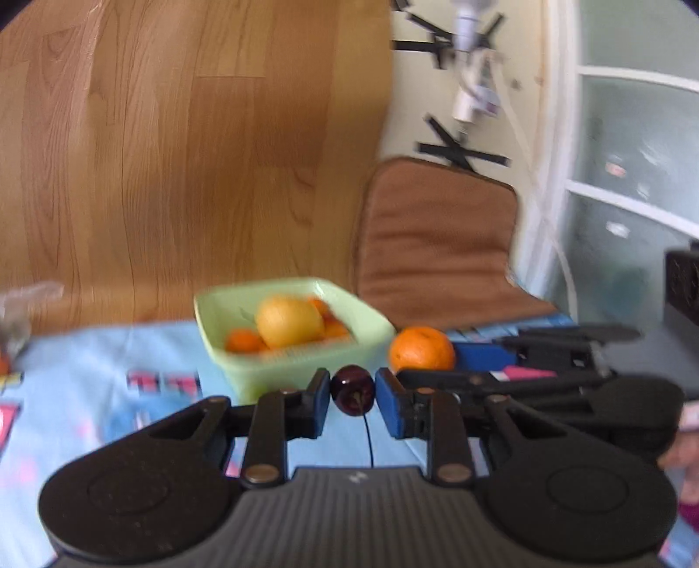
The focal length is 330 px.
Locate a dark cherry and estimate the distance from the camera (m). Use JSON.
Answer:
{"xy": [353, 390], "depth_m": 0.147}

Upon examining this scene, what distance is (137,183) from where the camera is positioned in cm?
32.4

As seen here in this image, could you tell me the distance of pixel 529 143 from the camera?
587 millimetres

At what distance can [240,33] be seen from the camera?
0.943 feet

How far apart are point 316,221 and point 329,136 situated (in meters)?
0.13

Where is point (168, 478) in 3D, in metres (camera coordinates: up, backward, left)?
(-0.036, -0.050, 0.038)

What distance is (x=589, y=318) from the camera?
0.57 metres

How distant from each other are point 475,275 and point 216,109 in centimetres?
53.0

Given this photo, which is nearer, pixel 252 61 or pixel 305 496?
pixel 305 496

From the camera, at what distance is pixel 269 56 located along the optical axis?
1.035 feet

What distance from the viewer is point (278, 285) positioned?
401mm

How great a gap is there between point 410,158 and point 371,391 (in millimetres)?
427

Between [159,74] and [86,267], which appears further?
[86,267]

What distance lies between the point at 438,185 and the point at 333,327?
0.31 metres

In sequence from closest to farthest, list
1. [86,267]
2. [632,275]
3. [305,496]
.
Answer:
[305,496] → [86,267] → [632,275]

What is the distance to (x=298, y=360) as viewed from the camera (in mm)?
251

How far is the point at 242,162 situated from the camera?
37.2 cm

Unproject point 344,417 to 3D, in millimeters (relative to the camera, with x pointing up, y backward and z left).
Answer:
(-99, -265, 12)
